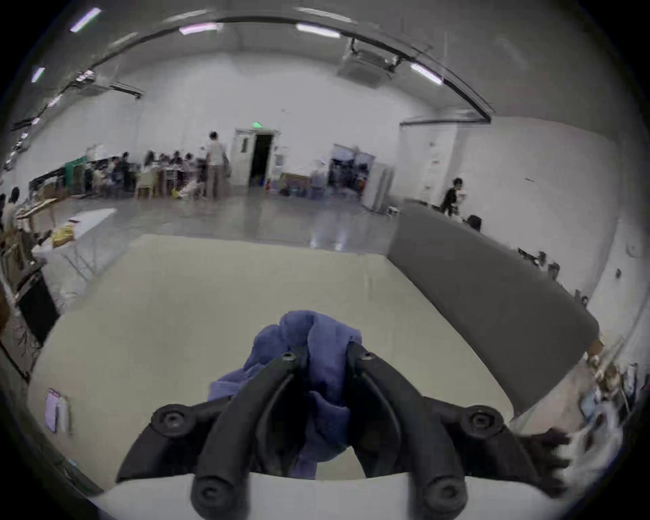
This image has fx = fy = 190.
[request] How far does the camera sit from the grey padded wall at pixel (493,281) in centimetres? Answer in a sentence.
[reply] The camera is separated from the grey padded wall at pixel (493,281) by 68.1 cm.
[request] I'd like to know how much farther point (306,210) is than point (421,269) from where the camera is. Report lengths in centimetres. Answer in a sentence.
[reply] The depth gap between point (421,269) and the farther point (306,210) is 336.6 cm.
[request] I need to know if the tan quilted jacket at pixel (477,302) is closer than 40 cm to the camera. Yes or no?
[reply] I can't answer that: there isn't a tan quilted jacket in the photo.
